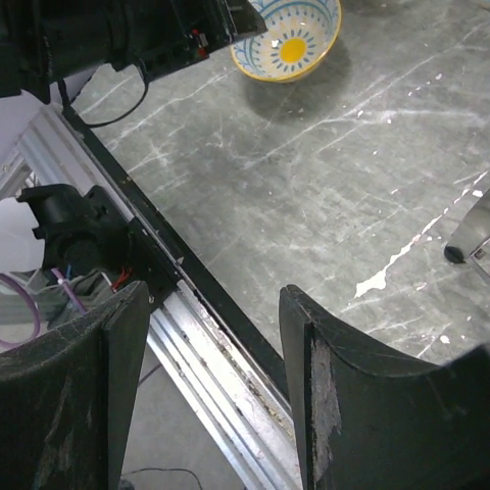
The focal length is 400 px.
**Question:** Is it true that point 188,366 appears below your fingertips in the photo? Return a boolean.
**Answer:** True.

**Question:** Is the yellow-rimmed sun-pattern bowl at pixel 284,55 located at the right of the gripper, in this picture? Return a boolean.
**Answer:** true

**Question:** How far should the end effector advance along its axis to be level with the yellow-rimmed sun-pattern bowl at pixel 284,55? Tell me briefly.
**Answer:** The yellow-rimmed sun-pattern bowl at pixel 284,55: 39.3 cm.

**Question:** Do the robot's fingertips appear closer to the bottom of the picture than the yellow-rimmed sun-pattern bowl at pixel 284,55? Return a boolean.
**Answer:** True.

